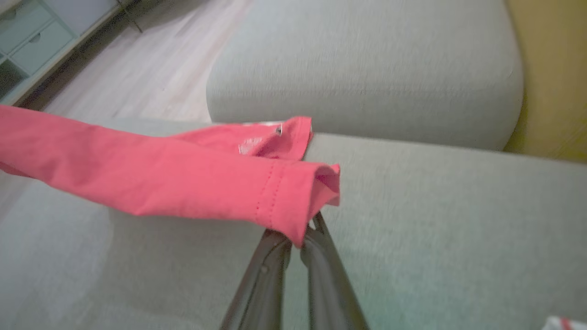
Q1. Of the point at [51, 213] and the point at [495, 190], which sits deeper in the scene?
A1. point at [51, 213]

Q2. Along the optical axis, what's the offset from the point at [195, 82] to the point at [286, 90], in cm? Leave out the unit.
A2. -72.4

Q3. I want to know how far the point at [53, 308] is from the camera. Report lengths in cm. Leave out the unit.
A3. 23.1

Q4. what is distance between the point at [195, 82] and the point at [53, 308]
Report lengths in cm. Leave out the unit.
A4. 110.8

